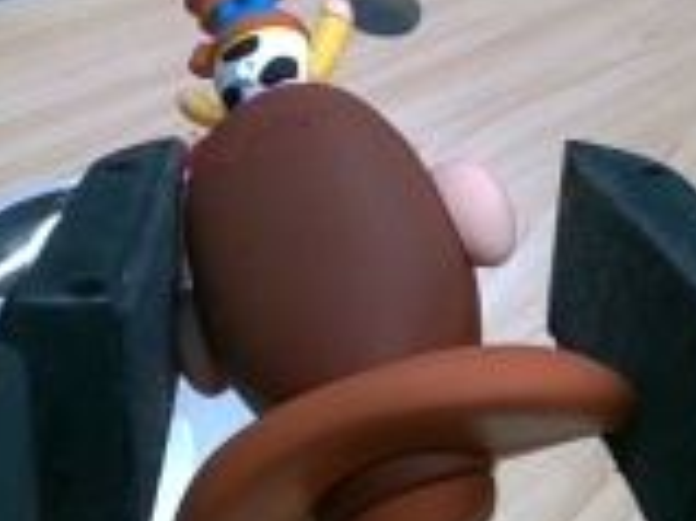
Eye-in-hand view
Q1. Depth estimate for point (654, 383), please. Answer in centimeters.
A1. I'd estimate 8.4 centimeters.

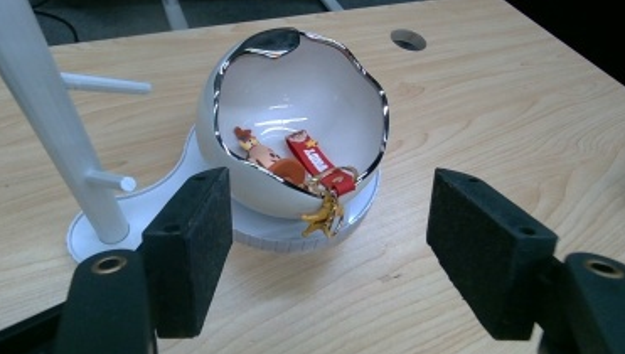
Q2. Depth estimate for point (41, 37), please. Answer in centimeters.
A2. I'd estimate 13.6 centimeters.

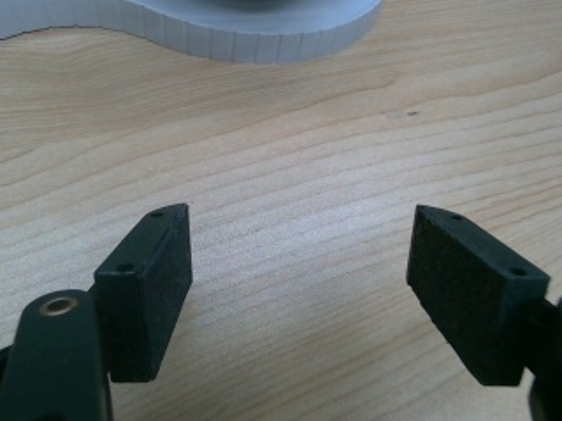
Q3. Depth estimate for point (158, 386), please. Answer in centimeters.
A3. I'd estimate 9.9 centimeters.

